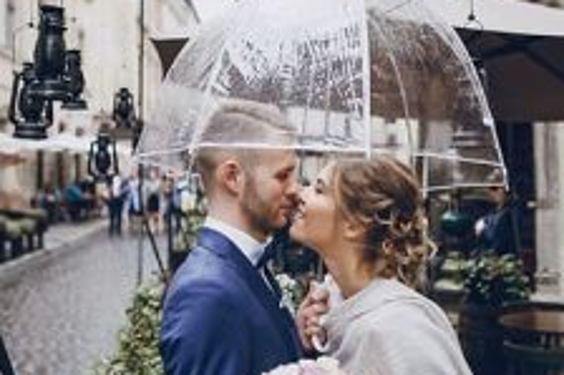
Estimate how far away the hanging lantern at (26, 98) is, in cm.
355.9
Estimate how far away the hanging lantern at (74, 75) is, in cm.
479.3
